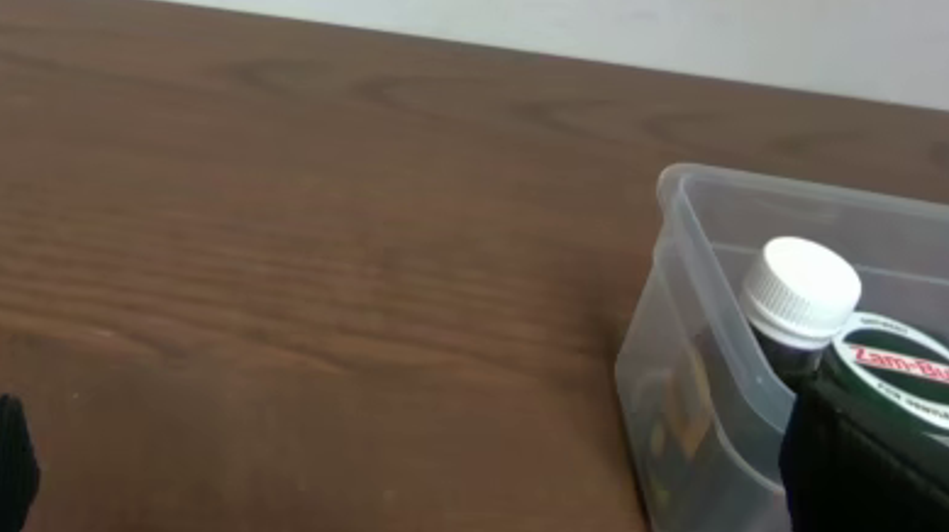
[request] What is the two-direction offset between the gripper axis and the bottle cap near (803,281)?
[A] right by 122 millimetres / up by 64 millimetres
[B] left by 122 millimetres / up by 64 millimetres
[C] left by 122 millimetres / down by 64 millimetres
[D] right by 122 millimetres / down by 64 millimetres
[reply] [D] right by 122 millimetres / down by 64 millimetres
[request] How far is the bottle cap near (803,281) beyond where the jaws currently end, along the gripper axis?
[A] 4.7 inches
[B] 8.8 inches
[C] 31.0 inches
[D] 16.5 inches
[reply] [A] 4.7 inches
